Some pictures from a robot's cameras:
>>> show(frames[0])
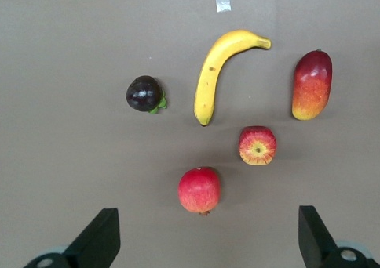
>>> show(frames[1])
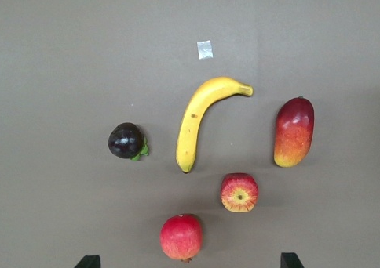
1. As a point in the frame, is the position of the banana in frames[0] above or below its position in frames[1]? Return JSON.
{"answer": "above"}
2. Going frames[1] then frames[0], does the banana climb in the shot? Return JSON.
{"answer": "yes"}
